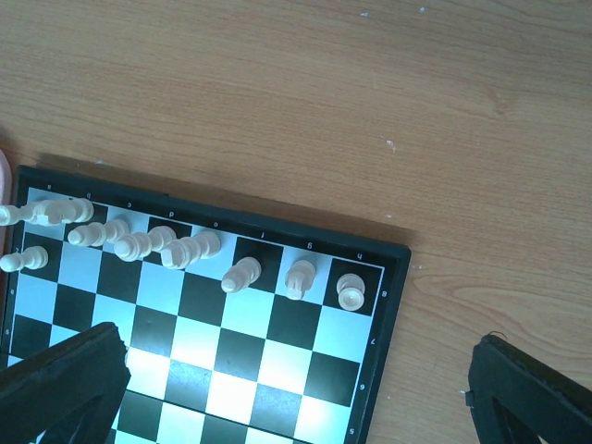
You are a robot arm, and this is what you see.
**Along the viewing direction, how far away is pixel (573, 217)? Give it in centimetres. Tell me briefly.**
The range from the camera to pixel (573, 217) is 22.0 cm.

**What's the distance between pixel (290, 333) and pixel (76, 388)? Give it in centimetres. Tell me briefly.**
The distance of pixel (290, 333) from pixel (76, 388) is about 17.2 cm.

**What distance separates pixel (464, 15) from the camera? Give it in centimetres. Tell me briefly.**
From the viewpoint of this photo, pixel (464, 15) is 22.1 cm away.

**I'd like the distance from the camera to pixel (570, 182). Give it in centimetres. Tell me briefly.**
The range from the camera to pixel (570, 182) is 21.9 cm.

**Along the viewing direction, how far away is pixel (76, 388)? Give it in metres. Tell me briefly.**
Along the camera's viewing axis, pixel (76, 388) is 0.074 m out.

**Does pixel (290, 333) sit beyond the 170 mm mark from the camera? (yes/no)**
yes

